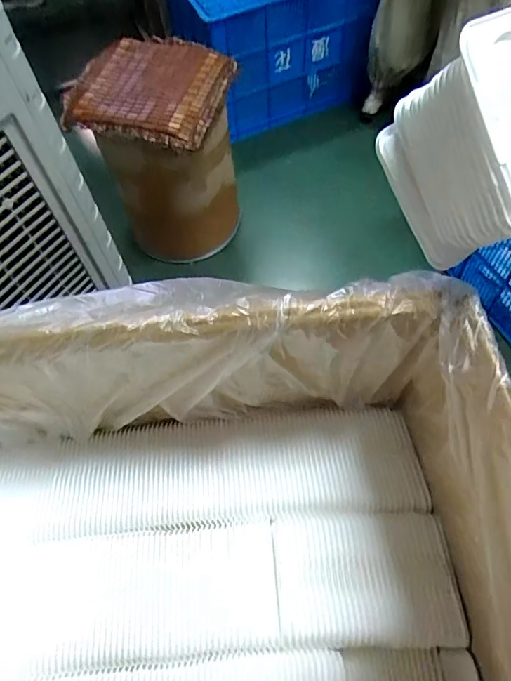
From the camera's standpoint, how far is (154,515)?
485mm

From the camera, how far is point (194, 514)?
0.480 meters

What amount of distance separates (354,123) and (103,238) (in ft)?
4.990

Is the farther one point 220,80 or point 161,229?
point 161,229

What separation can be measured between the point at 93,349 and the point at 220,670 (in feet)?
1.008

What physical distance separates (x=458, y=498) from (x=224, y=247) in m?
1.435

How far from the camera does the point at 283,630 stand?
1.396 feet

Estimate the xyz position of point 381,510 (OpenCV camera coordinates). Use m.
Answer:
(0.125, 0.169, 0.466)

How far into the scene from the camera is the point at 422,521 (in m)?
0.459

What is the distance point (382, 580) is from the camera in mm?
435

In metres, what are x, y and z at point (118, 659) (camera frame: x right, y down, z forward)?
(-0.126, 0.292, 0.429)

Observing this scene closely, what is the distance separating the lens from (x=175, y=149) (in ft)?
3.926

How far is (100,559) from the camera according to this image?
0.472 metres

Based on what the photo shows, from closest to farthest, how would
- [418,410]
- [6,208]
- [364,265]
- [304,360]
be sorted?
[304,360]
[418,410]
[6,208]
[364,265]

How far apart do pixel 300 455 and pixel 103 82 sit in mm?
1255

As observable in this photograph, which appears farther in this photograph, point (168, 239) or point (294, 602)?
point (168, 239)

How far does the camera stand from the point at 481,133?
0.904ft

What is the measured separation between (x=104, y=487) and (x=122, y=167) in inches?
46.11

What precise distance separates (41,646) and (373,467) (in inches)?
14.14

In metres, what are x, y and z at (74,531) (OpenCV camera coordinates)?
(-0.185, 0.196, 0.481)

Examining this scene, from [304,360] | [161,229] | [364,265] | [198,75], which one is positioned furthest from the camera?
[364,265]

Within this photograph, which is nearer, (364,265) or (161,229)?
(161,229)

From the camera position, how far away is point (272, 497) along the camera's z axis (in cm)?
47.4
